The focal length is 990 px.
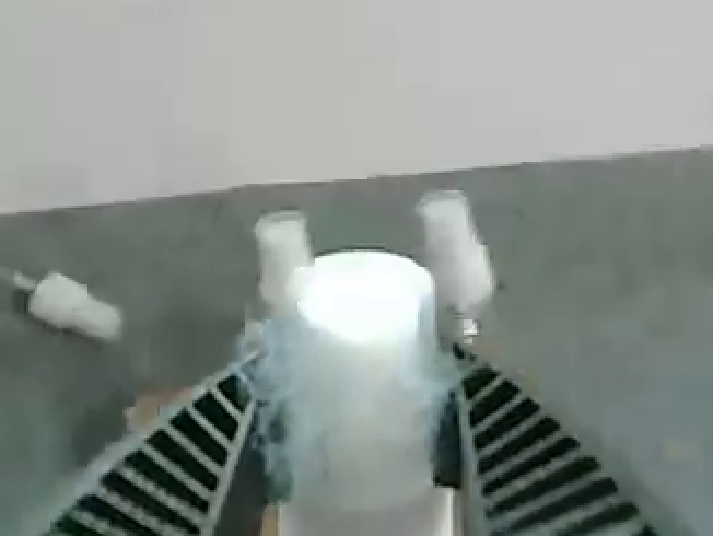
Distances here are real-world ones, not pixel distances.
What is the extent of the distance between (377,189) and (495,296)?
104 millimetres

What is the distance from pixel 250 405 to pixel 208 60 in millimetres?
394

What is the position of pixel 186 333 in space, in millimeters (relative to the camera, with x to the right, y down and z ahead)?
(-85, 33, 493)

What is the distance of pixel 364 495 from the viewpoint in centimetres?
12.5

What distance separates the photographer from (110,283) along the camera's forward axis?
0.512m

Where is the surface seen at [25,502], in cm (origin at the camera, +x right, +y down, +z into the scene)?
(-13.9, 9.8, 41.6)

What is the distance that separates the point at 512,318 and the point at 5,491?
0.873 ft

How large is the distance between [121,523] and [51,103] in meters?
0.414

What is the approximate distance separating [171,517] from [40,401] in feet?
1.228

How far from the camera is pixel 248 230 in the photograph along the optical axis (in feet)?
1.815

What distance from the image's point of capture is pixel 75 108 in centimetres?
48.6

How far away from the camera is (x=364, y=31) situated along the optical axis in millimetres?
506

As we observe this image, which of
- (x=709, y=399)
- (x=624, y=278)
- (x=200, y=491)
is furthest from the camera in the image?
(x=624, y=278)

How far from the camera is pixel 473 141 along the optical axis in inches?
22.68

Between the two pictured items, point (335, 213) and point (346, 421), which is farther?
point (335, 213)

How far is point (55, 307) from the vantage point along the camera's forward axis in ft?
1.594

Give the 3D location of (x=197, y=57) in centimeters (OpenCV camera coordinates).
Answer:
(-7.9, -10.5, 48.8)

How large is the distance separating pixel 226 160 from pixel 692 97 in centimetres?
28.7

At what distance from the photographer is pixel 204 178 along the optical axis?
53.7cm

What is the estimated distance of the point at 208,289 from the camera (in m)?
0.516

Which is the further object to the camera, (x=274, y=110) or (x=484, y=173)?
(x=484, y=173)

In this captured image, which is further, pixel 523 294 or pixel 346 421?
pixel 523 294

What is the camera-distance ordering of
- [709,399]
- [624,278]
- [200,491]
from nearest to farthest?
1. [200,491]
2. [709,399]
3. [624,278]
